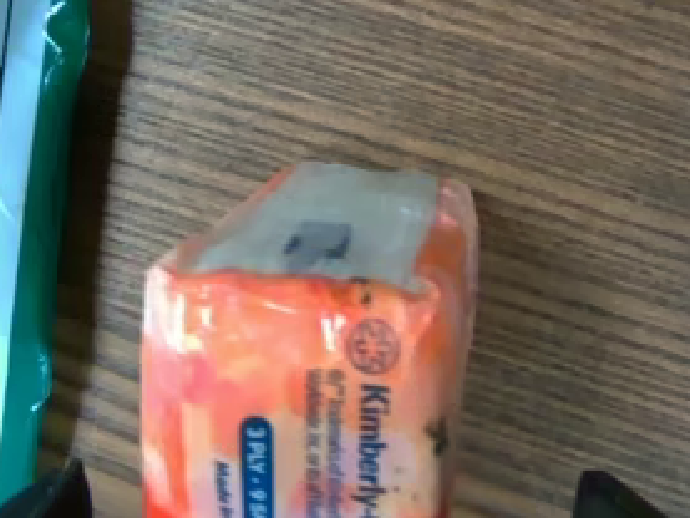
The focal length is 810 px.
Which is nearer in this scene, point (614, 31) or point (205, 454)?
point (205, 454)

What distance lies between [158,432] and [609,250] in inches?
2.74

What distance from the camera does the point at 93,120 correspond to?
0.115 metres

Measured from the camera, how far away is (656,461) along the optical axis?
11.9cm

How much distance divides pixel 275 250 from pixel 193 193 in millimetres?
51

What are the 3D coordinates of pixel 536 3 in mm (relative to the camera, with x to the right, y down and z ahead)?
(25, -33, 103)

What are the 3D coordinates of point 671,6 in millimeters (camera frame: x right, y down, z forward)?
(41, -32, 102)

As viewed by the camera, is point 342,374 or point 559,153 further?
point 559,153

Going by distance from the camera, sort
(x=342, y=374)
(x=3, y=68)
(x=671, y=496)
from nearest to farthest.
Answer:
(x=342, y=374) → (x=3, y=68) → (x=671, y=496)

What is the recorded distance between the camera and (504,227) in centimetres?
11.2

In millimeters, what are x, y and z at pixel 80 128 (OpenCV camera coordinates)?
(-38, -19, 115)

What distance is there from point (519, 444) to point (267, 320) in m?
0.071

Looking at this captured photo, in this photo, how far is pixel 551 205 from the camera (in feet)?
0.362

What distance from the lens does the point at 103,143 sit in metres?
0.115

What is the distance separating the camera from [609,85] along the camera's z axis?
0.345 ft

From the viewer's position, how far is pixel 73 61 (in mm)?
104

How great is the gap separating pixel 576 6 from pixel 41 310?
0.275 ft

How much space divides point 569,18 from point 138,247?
0.068 m

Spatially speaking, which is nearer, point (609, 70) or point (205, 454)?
point (205, 454)

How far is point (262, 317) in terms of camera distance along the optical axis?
6.2cm

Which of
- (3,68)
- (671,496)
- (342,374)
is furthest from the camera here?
(671,496)

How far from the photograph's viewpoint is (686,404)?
11.6cm

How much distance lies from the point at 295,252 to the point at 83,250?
0.062 metres
